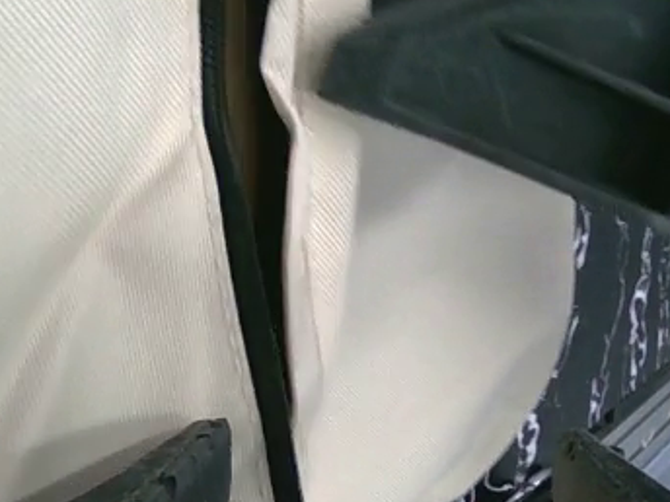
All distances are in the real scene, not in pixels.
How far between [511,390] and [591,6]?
0.591ft

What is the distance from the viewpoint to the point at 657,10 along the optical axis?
16.6 cm

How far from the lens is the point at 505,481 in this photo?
489mm

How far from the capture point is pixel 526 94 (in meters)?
0.170

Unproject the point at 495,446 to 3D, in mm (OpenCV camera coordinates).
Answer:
(63, 76, 319)

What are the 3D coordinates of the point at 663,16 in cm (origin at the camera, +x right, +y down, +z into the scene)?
(6.5, -4.6, 16.7)

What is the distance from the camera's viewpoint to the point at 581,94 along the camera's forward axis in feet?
0.564

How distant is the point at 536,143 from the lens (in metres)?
0.174

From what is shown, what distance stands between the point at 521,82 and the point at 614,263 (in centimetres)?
40.9

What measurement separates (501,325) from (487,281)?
21 millimetres

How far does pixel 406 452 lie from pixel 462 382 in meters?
0.034

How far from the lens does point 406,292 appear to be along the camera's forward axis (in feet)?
0.851

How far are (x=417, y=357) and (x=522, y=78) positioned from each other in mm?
119

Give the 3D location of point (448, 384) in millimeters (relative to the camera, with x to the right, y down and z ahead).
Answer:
(39, 46, 283)

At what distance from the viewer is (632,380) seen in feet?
2.036

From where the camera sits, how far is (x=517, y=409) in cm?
32.1

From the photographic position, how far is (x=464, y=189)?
0.275 m

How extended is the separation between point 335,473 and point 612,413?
1.464 ft
